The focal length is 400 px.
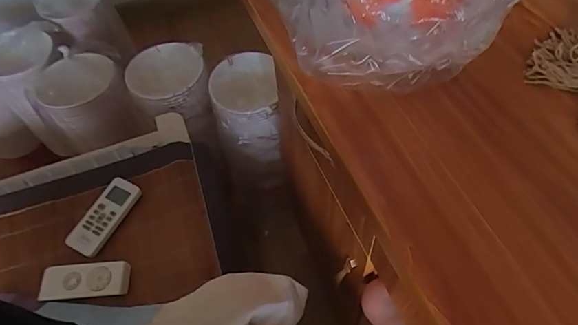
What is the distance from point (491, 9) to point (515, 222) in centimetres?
16.0

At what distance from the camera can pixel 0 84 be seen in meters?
0.810

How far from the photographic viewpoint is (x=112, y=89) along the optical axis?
78.7cm

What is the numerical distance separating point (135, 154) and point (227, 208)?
0.956ft

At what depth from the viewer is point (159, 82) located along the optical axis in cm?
81.8

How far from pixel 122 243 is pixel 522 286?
1.807ft

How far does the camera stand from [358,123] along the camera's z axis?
334 mm

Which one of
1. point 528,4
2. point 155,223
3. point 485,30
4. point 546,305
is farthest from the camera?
point 155,223

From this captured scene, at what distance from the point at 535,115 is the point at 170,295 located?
1.692 ft

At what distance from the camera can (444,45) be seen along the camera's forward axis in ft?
1.051

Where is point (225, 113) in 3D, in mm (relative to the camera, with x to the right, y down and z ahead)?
(-120, -93, 759)

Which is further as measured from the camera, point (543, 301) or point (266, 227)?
point (266, 227)

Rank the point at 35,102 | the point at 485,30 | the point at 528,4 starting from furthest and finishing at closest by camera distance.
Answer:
the point at 35,102 > the point at 528,4 > the point at 485,30

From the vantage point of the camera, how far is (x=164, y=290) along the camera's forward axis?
0.597 metres

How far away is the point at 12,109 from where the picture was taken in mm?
891

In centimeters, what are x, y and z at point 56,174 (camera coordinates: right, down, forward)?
(-41.2, 2.1, 71.9)

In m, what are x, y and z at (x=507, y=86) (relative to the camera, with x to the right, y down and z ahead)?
(0.192, -0.067, 0.347)

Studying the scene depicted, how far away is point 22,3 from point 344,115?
0.976m

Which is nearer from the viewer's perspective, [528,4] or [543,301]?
[543,301]

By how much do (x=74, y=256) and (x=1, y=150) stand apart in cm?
57.9

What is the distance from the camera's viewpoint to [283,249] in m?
1.067

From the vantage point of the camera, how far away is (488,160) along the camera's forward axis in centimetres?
31.9

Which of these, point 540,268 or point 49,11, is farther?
point 49,11
